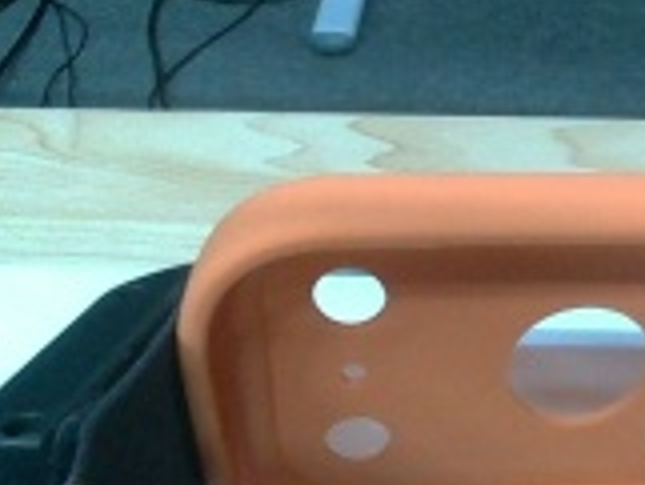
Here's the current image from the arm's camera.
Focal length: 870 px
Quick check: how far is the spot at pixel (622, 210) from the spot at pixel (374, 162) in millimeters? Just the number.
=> 259
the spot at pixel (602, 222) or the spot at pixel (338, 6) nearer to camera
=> spot at pixel (602, 222)
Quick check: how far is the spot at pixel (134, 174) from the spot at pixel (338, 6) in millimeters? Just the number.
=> 1127
